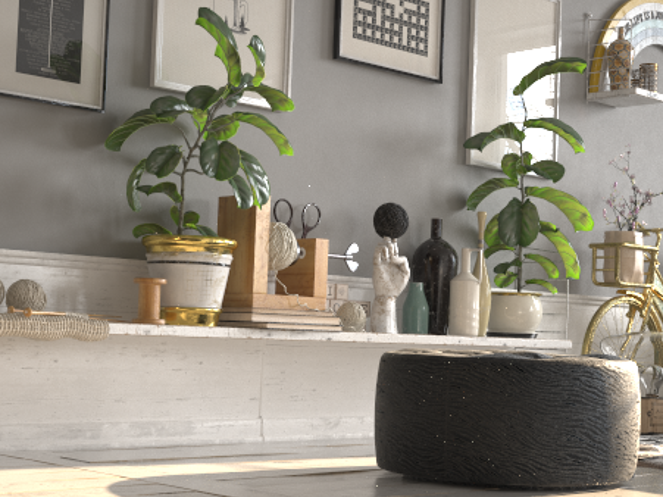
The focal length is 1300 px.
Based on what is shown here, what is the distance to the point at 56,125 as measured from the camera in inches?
158

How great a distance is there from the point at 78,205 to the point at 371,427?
1.49 meters

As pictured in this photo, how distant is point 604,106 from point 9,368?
3.22 meters

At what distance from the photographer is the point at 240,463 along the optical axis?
12.3 ft

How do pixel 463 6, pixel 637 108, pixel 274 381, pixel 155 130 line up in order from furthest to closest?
pixel 637 108, pixel 463 6, pixel 274 381, pixel 155 130

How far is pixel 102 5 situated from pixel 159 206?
665 mm

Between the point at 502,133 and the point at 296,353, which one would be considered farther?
the point at 502,133

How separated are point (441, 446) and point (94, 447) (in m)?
1.26

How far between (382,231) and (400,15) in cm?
89

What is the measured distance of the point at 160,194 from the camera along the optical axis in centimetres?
428

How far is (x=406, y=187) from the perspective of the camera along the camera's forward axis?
508cm

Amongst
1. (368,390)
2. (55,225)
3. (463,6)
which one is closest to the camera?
(55,225)

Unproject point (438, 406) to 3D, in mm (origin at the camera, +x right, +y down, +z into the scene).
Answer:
(276, 406, 3329)

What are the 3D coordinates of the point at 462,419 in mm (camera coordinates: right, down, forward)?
(333, 436, 3293)

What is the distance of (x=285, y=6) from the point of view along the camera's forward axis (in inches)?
183

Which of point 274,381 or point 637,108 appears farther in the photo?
point 637,108

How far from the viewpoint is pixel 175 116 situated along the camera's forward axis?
161 inches

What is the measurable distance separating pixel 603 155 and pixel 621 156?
199 mm

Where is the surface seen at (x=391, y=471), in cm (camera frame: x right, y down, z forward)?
(16, 60, 347)

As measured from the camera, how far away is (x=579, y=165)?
585 centimetres

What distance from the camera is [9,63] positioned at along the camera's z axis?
153 inches

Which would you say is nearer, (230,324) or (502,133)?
(230,324)

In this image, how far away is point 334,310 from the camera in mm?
4663
